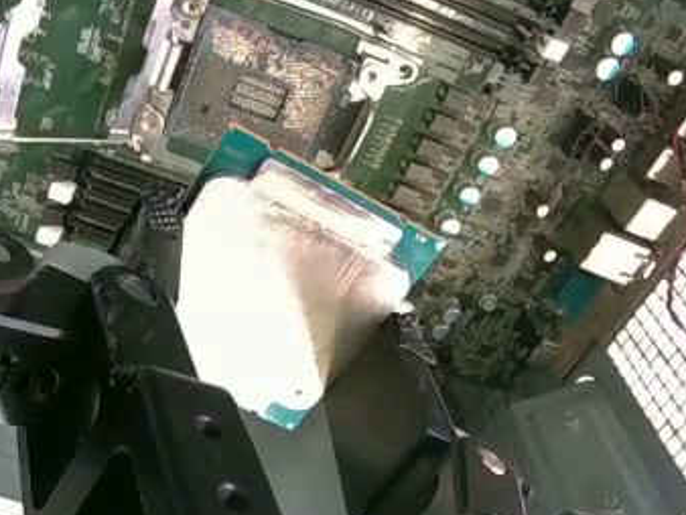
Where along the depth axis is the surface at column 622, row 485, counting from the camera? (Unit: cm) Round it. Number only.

29

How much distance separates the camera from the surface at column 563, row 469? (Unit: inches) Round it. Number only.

12

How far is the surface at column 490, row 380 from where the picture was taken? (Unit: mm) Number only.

390

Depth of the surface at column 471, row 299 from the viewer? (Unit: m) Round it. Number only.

0.37

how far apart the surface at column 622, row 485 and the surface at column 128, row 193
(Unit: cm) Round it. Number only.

21

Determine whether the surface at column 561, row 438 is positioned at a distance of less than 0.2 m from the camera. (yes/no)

no

